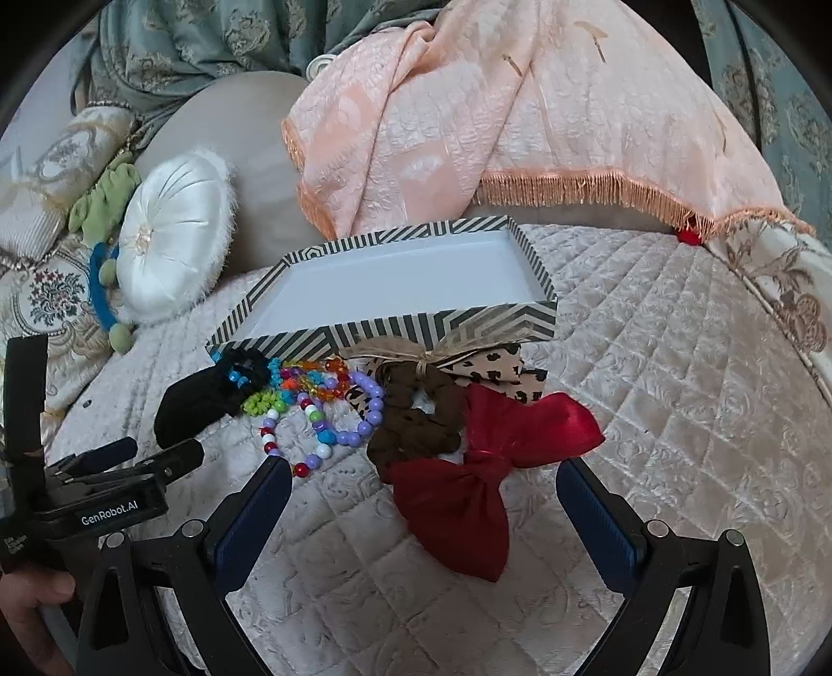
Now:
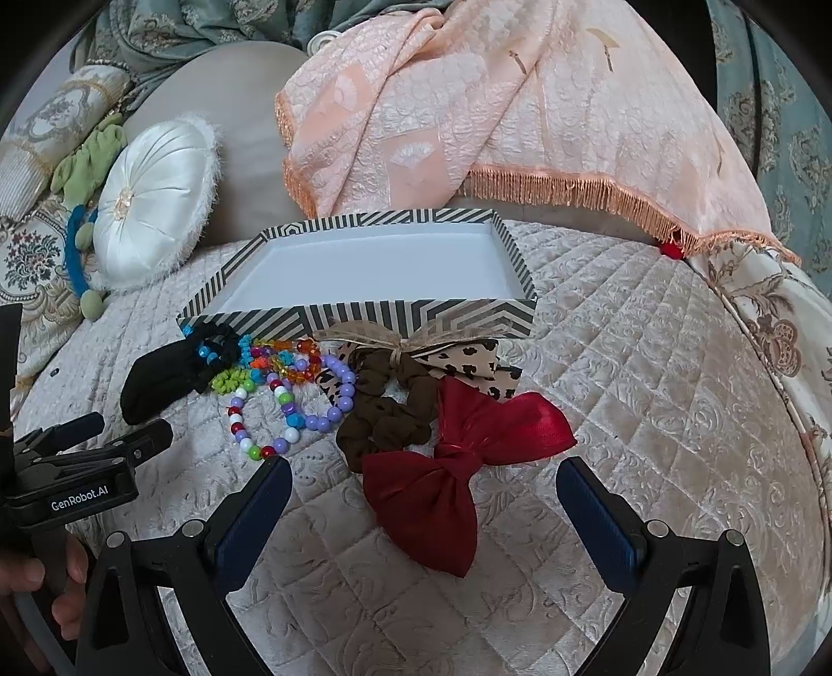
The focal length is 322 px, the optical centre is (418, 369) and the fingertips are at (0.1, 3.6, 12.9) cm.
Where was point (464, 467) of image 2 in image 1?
[494, 471]
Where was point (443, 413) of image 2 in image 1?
[471, 420]
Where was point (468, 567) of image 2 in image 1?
[500, 571]
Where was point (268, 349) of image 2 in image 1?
[297, 370]
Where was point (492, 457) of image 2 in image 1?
[521, 460]
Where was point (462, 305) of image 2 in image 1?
[484, 312]
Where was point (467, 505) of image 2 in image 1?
[498, 510]
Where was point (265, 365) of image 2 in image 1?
[295, 386]
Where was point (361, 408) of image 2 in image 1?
[390, 421]
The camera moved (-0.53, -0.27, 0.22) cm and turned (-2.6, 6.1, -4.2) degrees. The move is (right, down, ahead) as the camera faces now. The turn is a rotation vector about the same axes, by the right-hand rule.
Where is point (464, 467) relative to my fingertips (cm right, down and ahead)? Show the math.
In image 1: (494, 471)
Lens distortion: too large to triangulate
Depth ≈ 14.6 cm
Right of the camera ≈ 2.2 cm
Down from the camera ≈ 4.6 cm
Offset = (right, down, depth) - fingertips = (2.2, 4.6, 14.6) - (0.1, 3.6, 12.9) = (2.1, 1.0, 1.7) cm
Between the fingers? maybe
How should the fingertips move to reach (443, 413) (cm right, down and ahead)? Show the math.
In image 1: (471, 420)
Lens distortion: small
Without the rotation = (471, 420) rotated by (2.6, -6.1, 4.2) degrees = (433, 407)
Disparity in x = 433 - 443 = -10 px
Pixels from centre = 433 - 418 = 15 px
Depth = (focal length · move right - pixels from centre · move ahead) / disparity = (322 · (-0.53) - 15 · 0.22) / (-10) = (-170.66 - 3.3) / (-10) = -173.96 / (-10) = 17.4 cm
Right of the camera = (x - centre x) · depth / focal length = (443 - 418) · 17.4 / 322 = 1.4 cm
Down from the camera = (y - centre y) · depth / focal length = (413 - 369) · 17.4 / 322 = 2.4 cm
Offset = (right, down, depth) - fingertips = (1.4, 2.4, 17.4) - (0.1, 3.6, 12.9) = (1.3, -1.2, 4.5) cm
Between the fingers? no
